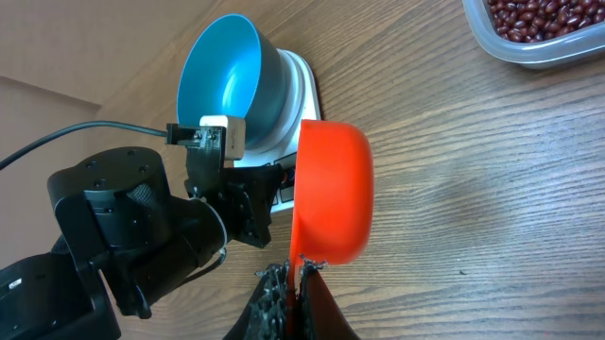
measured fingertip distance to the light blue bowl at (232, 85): 39 centimeters
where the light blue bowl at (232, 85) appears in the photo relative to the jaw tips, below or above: above
